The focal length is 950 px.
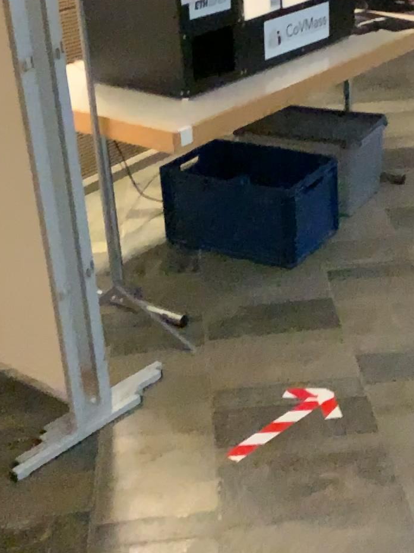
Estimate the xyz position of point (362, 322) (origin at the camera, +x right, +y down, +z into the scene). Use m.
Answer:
(0.51, 0.15, 3.11)

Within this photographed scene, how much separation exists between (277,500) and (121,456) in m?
0.46

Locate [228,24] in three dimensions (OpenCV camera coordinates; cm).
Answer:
(7, -83, 306)

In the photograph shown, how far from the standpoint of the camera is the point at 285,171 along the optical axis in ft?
11.9

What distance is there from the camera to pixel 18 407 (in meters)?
2.82

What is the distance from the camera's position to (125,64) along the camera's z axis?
307 cm

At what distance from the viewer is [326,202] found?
3576 mm

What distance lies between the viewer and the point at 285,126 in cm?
394

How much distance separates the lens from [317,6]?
345 centimetres

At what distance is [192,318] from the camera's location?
322 cm

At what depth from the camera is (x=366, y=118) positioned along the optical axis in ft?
12.9

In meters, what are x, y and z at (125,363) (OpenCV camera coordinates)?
(-0.25, 0.26, 2.99)

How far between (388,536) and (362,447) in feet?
1.13

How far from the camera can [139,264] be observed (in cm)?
356
